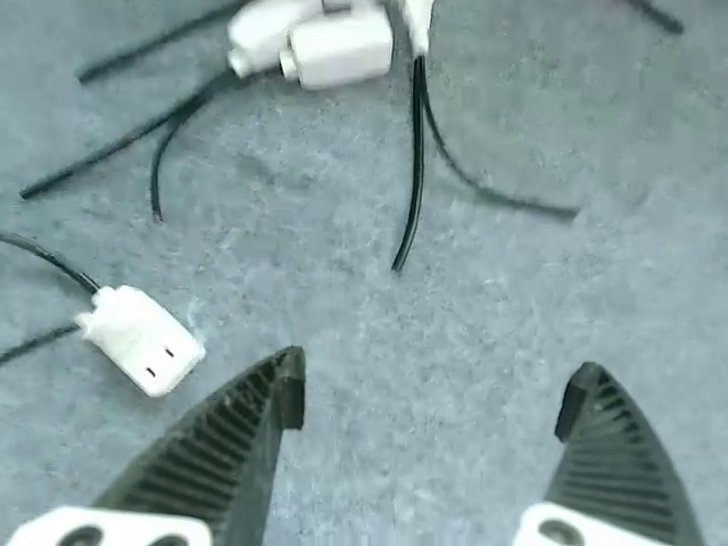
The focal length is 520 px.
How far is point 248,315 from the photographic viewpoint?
0.260m

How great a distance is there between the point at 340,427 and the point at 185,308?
3.83 inches

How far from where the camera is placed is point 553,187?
0.268 m

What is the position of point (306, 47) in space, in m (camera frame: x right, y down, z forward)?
(-0.025, -0.113, 0.264)

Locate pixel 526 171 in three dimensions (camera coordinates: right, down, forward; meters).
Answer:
(0.088, -0.051, 0.269)

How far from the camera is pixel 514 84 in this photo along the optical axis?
10.96 inches

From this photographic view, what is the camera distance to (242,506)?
0.086 metres

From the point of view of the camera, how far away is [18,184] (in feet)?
0.892

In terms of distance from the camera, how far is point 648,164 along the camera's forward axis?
270mm

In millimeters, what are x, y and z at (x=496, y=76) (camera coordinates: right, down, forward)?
(76, -104, 281)

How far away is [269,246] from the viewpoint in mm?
265

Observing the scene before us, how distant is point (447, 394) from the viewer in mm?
254

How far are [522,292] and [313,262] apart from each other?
0.107 meters

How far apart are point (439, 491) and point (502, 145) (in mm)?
178

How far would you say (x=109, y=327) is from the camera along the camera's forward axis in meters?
0.243

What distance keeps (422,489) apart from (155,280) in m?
0.168

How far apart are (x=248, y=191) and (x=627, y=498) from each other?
226 millimetres

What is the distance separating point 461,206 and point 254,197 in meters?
0.108
